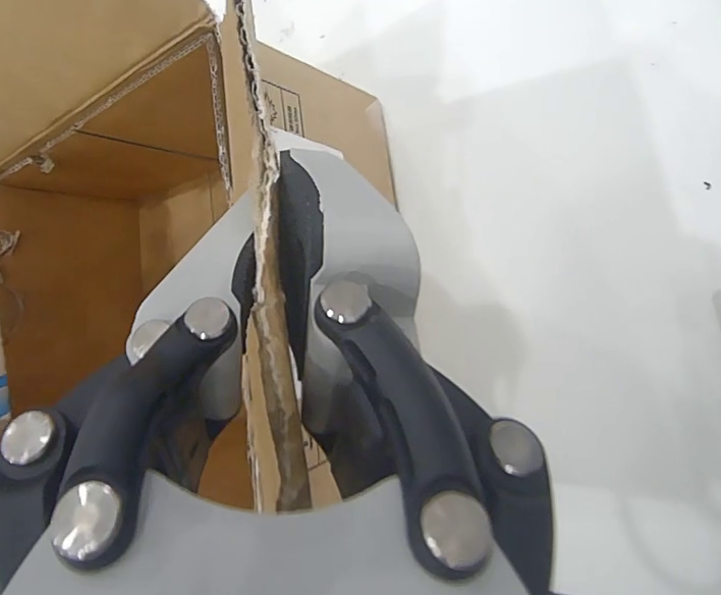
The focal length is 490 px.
- 0.1 m — is the point at (124, 407) closer than that to the camera? Yes or no?
- Yes.
- Which has the lower depth value, the point at (200, 115) or the point at (152, 191)?
- The point at (200, 115).
- In this picture, how far from the camera is the point at (149, 91)?
- Approximately 0.239 m.
